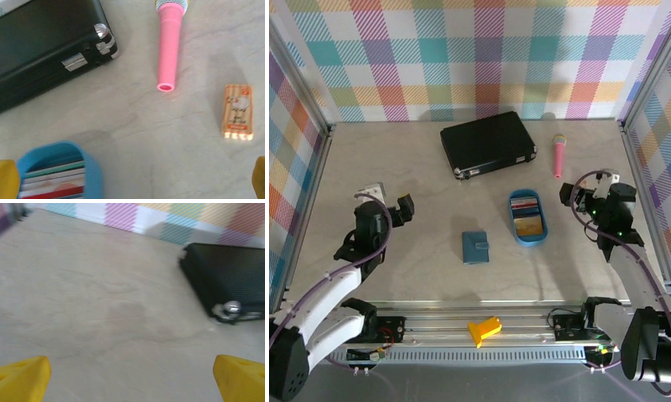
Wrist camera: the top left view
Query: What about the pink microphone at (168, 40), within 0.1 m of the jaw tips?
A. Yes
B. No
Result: B
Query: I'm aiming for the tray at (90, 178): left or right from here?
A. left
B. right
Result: A
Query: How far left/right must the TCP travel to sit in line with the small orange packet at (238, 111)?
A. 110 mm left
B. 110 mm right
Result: B
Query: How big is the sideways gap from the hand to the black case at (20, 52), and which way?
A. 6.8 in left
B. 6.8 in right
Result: A
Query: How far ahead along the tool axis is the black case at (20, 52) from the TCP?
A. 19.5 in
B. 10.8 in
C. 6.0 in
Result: B
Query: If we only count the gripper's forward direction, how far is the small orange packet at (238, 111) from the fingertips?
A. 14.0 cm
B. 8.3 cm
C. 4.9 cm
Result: A
